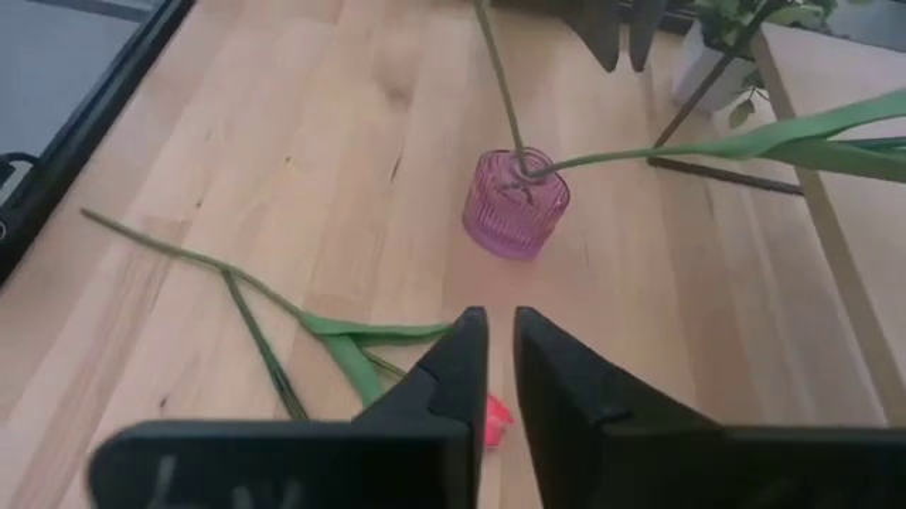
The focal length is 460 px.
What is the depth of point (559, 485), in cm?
7.2
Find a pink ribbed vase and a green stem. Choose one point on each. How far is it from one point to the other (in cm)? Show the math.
Pink ribbed vase: at (514, 204), depth ≈ 31.0 cm
Green stem: at (507, 99), depth ≈ 44.2 cm
Gap across the image ≈ 11.5 cm
Depth gap = 44.2 − 31.0 = 13.2 cm
Total distance = √(gap across the image² + depth gap²) = √(11.5² + 13.2²) = 17.5 cm
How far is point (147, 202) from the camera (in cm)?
33.1
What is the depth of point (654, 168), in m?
0.430
